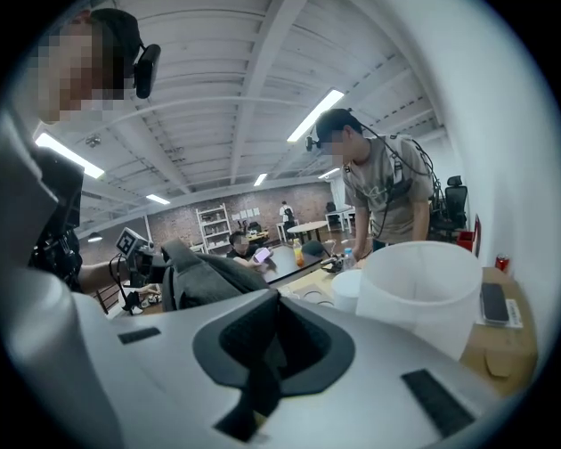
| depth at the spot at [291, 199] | 5.60 metres |
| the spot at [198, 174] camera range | 3.60 metres |
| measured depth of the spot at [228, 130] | 2.30 metres |
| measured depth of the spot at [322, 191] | 5.91 metres |
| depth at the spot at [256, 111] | 1.96 metres |
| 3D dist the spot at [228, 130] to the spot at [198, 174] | 2.00 metres |
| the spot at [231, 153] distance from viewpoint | 3.12 metres |
